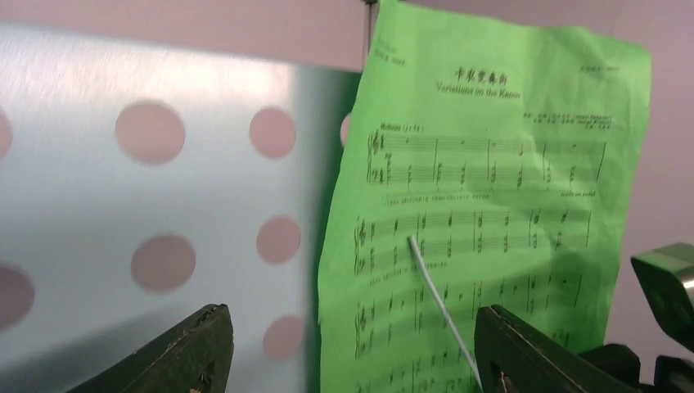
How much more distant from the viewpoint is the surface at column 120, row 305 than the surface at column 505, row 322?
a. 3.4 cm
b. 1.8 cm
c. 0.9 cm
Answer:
a
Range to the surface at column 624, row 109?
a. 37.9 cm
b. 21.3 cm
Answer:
b
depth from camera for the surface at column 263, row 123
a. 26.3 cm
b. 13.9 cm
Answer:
b
